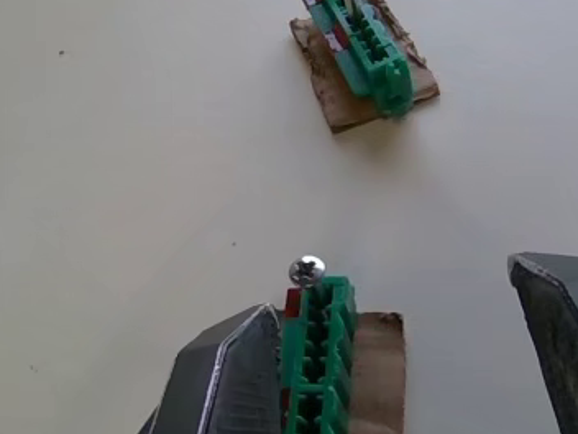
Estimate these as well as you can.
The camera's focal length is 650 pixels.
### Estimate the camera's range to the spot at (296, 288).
4.8in

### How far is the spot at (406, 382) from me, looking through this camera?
4.6in

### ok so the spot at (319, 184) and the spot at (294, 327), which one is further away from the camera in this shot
the spot at (319, 184)

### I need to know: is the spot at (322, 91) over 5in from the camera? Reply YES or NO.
YES

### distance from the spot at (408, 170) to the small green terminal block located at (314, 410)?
2.5in

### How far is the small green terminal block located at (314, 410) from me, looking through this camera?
4.3in

